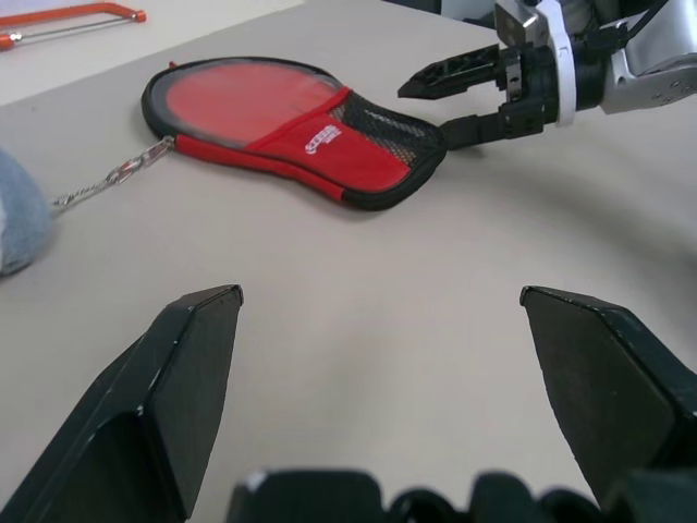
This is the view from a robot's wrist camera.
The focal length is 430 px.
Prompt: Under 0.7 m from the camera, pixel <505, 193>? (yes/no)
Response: Yes

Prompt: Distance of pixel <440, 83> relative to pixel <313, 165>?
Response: roughly 0.123 m

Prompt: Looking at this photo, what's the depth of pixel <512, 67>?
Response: It's 0.298 m away.

